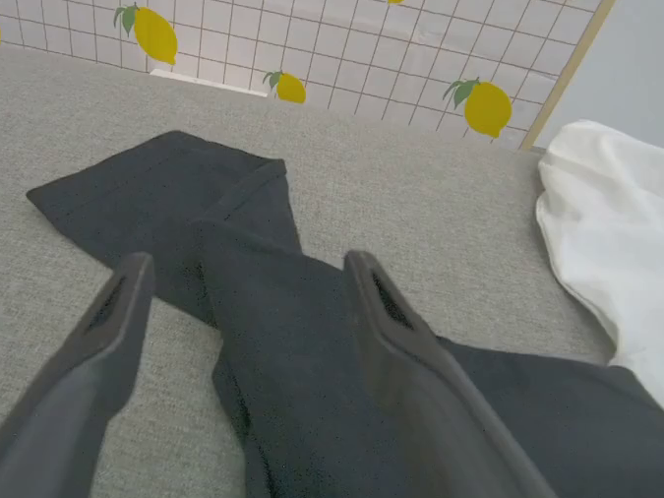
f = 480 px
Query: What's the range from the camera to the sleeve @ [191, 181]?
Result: It's 23.9 centimeters away.
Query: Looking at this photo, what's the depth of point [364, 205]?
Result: I'd say 27.2 centimeters.
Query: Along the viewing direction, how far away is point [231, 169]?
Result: I'd say 25.2 centimeters.
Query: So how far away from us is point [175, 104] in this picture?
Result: Looks like 31.7 centimeters.
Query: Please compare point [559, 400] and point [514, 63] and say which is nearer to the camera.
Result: Point [559, 400] is closer to the camera.
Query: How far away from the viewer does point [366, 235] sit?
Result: About 25.2 centimeters.
